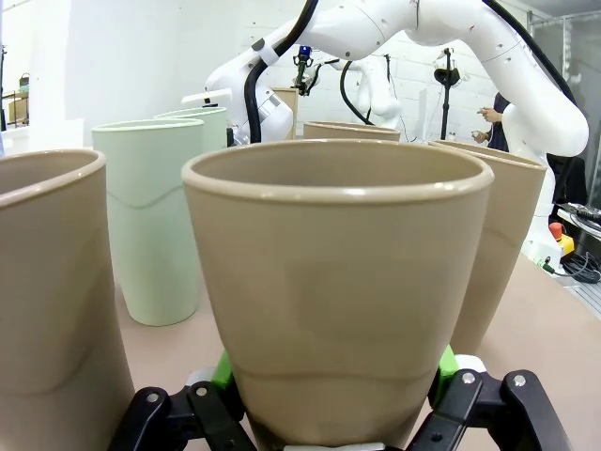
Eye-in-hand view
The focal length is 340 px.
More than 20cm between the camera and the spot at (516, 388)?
No.
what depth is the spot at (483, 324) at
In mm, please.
220
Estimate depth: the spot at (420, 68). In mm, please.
2998
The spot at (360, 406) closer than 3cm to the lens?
No.
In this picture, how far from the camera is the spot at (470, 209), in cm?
6.2
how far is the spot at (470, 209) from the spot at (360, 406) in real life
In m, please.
0.056
